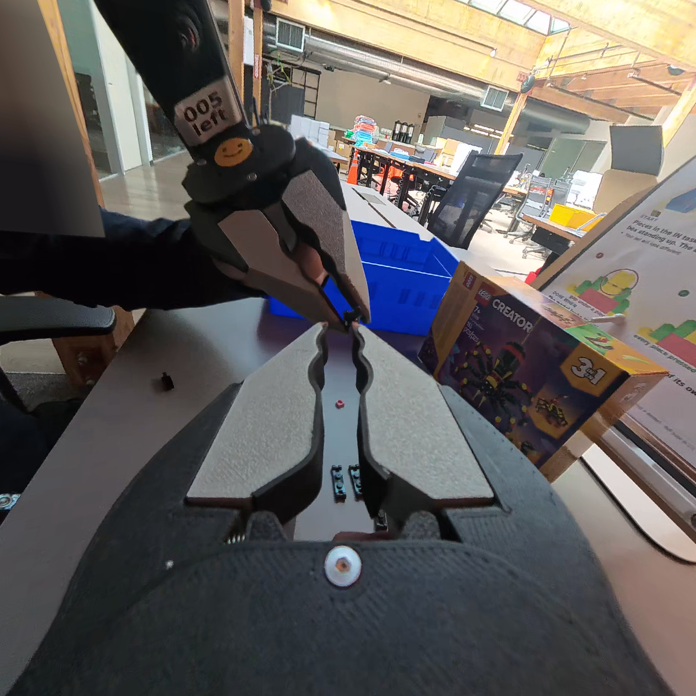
[request] Depth reading at point [165, 175]?
[reply] 407.5 cm
[request] Along the viewing direction, how far away is point [310, 315]?
[reply] 15.8 cm
[request] Determine whether point [468, 485] is positioned farther from the camera than point [652, 44]. Yes or no?
[reply] no
[request] Could you estimate how far point [97, 307] is from the camera?
[reply] 46.3 cm
[request] Which has the larger depth value, point [314, 430] or point [129, 199]?
[reply] point [129, 199]
[request] how far away is point [97, 307] from point [314, 430]
[reply] 54.4 cm
